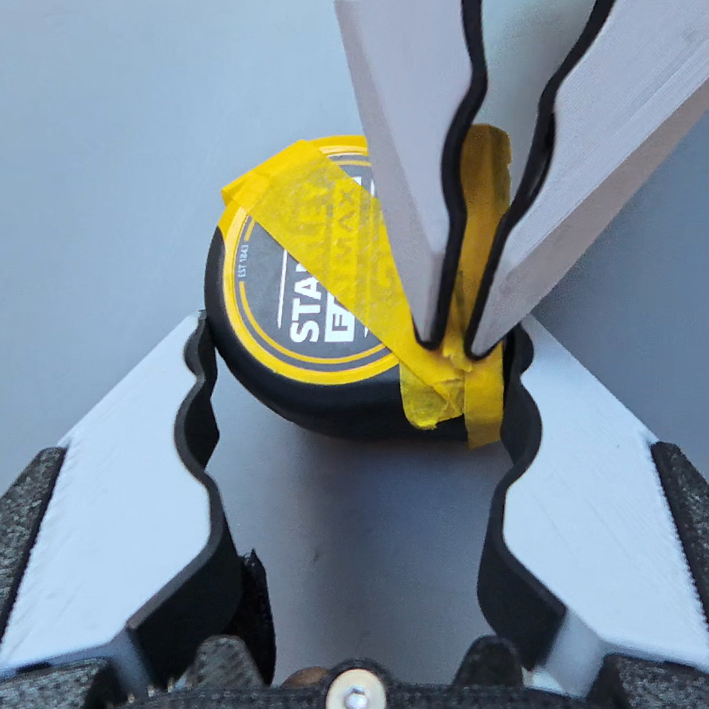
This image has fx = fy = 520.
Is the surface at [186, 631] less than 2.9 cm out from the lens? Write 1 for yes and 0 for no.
0
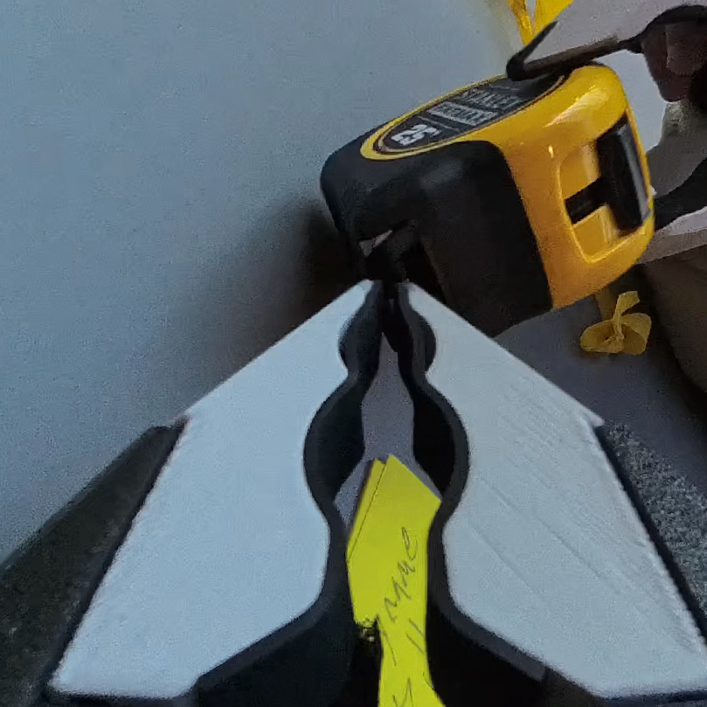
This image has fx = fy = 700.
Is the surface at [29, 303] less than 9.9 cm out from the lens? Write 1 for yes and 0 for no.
0
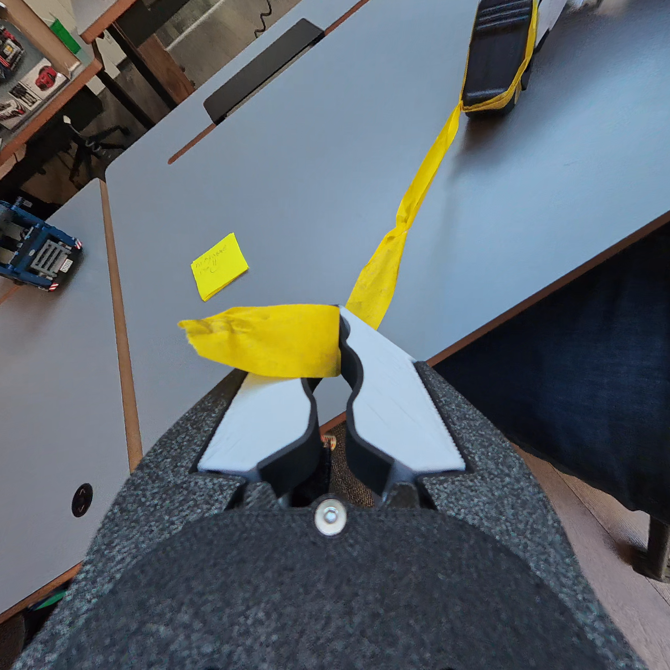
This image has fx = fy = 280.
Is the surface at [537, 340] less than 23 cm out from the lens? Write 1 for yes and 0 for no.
0
